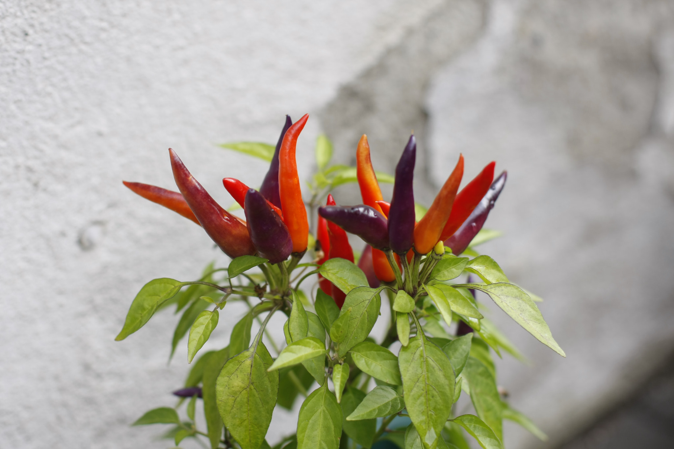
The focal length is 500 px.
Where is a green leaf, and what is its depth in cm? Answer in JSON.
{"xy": [521, 310], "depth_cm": 17.7}
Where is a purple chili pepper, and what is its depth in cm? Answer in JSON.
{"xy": [403, 201], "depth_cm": 17.8}
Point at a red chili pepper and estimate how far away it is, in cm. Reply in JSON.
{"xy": [293, 187], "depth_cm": 19.3}
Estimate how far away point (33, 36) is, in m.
0.257
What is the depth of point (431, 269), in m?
0.200
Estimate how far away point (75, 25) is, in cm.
27.0
